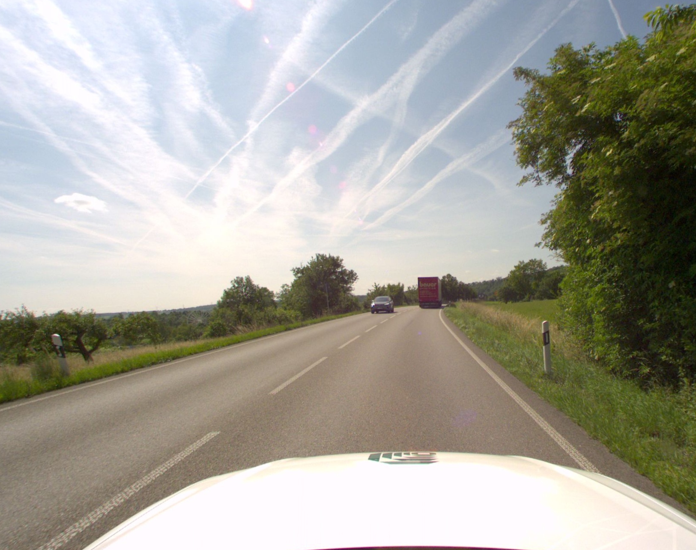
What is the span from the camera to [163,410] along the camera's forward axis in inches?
237

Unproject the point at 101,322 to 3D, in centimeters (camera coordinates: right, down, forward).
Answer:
(-1530, 303, 2813)

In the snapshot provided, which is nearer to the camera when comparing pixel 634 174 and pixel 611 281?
pixel 634 174

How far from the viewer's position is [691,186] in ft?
19.1

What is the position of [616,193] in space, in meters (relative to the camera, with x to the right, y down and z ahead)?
(3.98, -1.19, 5.77)

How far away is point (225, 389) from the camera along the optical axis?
724 centimetres

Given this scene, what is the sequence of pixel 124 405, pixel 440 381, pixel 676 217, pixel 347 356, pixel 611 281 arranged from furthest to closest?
1. pixel 347 356
2. pixel 611 281
3. pixel 440 381
4. pixel 124 405
5. pixel 676 217

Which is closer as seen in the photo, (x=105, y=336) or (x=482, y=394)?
(x=482, y=394)

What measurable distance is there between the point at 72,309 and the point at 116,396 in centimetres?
2381

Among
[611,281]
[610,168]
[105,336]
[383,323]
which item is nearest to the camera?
[610,168]

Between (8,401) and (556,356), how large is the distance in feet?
33.7

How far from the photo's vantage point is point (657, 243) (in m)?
6.42

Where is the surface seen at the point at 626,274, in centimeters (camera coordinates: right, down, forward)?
(510, 0, 706)

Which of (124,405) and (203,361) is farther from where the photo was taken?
(203,361)

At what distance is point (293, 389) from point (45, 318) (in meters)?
25.3

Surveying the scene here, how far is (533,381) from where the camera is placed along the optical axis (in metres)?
6.65

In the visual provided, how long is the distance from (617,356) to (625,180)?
319 centimetres

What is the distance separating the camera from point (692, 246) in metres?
6.04

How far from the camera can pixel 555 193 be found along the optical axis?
359 inches

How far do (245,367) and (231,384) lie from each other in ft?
5.63

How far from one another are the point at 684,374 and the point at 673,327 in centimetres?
79

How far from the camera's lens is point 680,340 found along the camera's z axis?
622cm

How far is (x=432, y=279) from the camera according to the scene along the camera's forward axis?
50.5 metres
